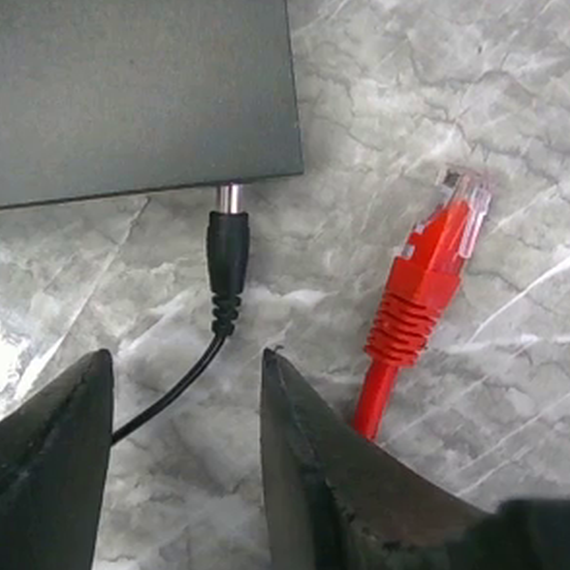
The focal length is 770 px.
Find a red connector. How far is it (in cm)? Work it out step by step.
Pixel: (421, 284)
Edge pixels: (387, 288), (439, 314)
Size in the image = √((439 - 387)² + (314 - 288)²) = 58 px
Real size ≈ 1.2 cm
Depth = focal length × real size / size in the image = 770 × 1.2 / 58 = 15.9 cm
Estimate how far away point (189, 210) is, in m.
0.165
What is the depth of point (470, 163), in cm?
16.5
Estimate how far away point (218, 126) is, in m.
0.140
